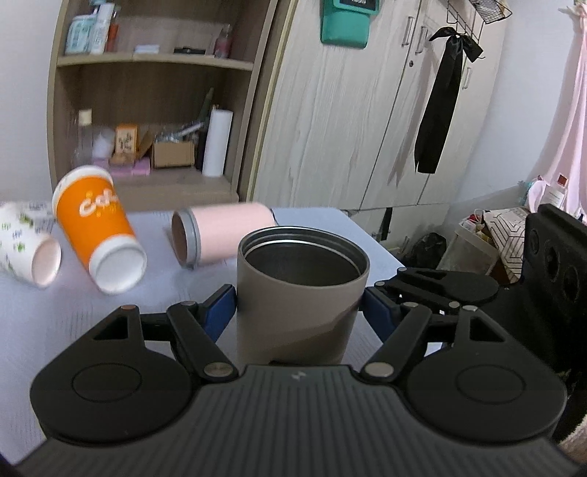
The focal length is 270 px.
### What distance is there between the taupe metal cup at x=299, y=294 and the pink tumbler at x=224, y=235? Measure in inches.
The distance is about 7.4 inches.

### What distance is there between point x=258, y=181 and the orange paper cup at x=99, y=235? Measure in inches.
The distance is about 18.9 inches.

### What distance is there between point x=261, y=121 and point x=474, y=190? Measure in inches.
The distance is about 45.8 inches.

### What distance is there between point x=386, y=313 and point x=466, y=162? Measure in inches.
The distance is about 54.1 inches.

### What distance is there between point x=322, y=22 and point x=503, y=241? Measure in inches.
The distance is about 27.0 inches.

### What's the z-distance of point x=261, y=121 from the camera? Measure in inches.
23.2 inches, roughly.

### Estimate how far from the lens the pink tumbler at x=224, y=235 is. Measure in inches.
Close to 11.0 inches.

